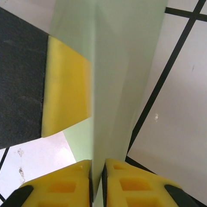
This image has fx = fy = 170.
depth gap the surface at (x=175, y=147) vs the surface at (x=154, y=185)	4.2cm
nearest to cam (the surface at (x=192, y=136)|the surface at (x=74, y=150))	the surface at (x=192, y=136)
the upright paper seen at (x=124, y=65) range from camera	11.9cm
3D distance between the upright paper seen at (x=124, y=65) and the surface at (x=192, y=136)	6.2cm
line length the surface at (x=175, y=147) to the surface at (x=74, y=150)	7.2cm
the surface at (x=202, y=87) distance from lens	10.3cm
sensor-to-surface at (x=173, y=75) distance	10.9cm
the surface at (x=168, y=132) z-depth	10.7cm
